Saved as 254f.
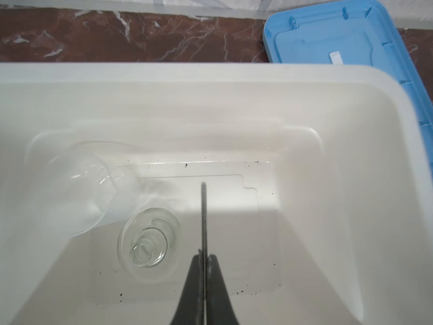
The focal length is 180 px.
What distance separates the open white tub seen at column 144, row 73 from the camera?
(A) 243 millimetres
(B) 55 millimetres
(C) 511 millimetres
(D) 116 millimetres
D
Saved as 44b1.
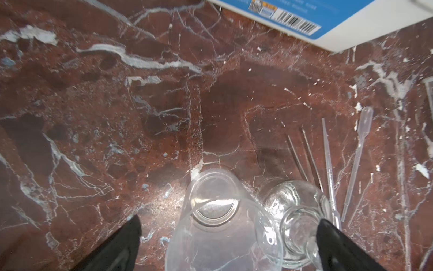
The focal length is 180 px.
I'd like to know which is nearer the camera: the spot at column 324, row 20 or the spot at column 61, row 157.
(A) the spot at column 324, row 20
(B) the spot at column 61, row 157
A
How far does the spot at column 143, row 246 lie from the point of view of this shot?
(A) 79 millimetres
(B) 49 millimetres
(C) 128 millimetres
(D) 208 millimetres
D
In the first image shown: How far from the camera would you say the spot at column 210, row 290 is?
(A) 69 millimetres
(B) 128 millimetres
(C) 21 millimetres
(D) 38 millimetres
A
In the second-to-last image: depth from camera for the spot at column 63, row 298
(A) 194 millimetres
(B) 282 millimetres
A
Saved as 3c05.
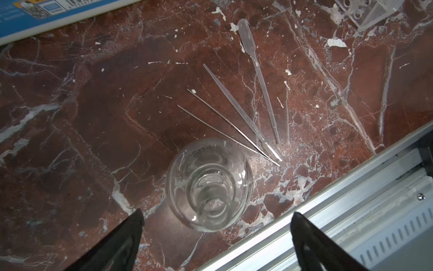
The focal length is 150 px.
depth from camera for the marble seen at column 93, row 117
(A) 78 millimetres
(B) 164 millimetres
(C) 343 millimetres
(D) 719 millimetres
B
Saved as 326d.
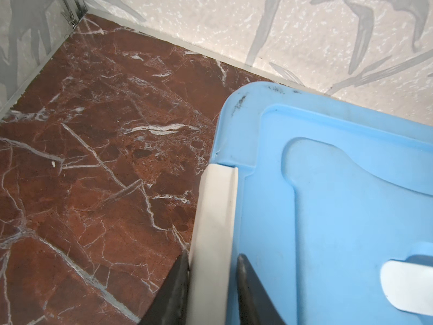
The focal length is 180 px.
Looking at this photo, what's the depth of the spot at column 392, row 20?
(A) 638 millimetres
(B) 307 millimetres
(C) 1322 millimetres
B
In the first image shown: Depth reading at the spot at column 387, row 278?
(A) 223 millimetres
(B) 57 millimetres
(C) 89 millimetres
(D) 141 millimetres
D
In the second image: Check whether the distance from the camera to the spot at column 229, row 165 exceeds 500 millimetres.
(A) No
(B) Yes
A
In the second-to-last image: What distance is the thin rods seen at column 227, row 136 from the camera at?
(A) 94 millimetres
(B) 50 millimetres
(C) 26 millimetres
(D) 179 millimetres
D
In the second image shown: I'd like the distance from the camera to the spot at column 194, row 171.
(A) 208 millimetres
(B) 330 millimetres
A
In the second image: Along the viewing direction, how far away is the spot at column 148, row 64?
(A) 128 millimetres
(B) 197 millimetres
B
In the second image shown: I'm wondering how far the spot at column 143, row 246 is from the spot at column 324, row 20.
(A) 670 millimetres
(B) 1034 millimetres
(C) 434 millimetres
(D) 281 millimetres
D
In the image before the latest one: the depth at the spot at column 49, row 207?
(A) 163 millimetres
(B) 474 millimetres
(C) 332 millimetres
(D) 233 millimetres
A
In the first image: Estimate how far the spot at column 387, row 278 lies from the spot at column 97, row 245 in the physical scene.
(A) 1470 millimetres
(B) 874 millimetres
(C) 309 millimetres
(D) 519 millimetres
C
